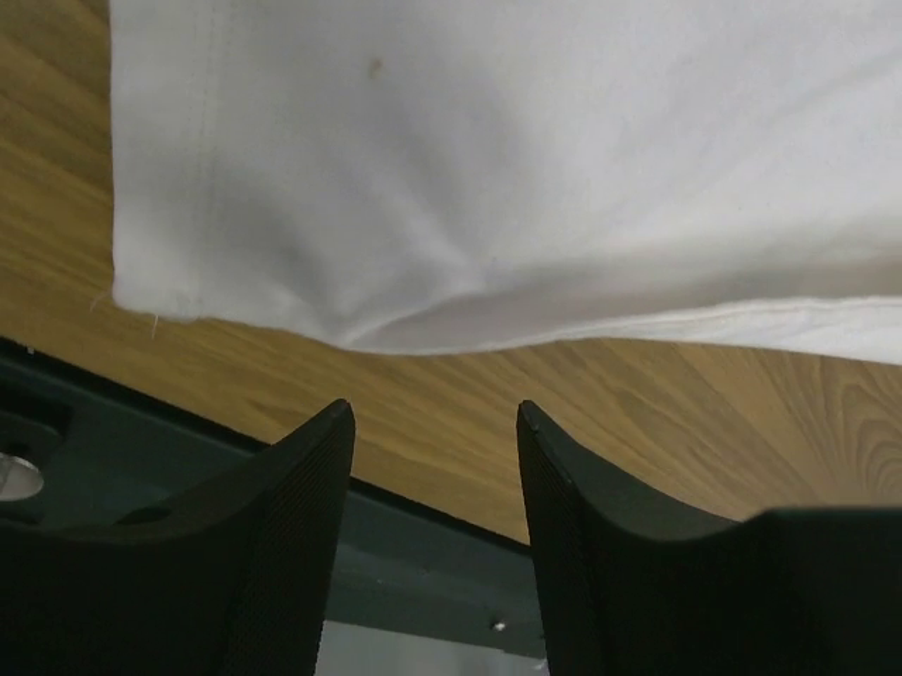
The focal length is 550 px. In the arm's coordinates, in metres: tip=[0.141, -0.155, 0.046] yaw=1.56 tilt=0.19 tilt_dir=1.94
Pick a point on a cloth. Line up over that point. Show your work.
Cloth: at (358, 175)
Where the gripper would land: (413, 317)
Offset right in the picture ≈ -0.011 m
Offset up in the picture ≈ 0.051 m
Picture right, in the arm's axes = (cos(yaw), sin(yaw)) = (cos(1.56), sin(1.56)) = (0.011, 1.000)
Picture up, in the arm's axes = (-sin(yaw), cos(yaw)) = (-1.000, 0.011)
Move = offset right × picture right + offset up × picture up = -0.011 × (0.011, 1.000) + 0.051 × (-1.000, 0.011) = (-0.051, -0.010) m
Goal = tip + move = (0.141, -0.155) + (-0.051, -0.010) = (0.090, -0.165) m
Distance to move = √((-0.051)² + (-0.010)²) = 0.052 m
Lined up before the move (within 0.02 m)? 0.052 ≥ 0.02, so no
